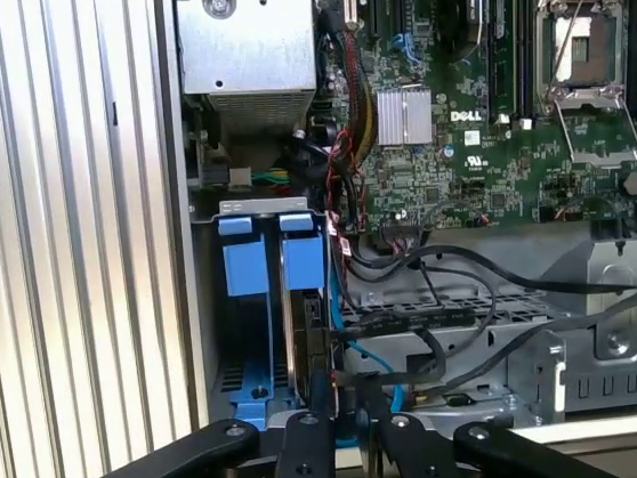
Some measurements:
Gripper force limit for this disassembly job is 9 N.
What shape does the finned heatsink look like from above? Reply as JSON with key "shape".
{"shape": "rectangle"}

How far is the surface at (328, 281) located from the spot seen at (312, 323)?
0.9 inches

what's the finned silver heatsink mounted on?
the green circuit board

Would you say the surface at (140, 192) sits under 30 inches away from the camera?
Yes

Work out how far the surface at (492, 353) is from the camera's viewpoint.
12.2 inches

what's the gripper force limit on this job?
9 N

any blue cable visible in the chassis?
yes, there's a blue one

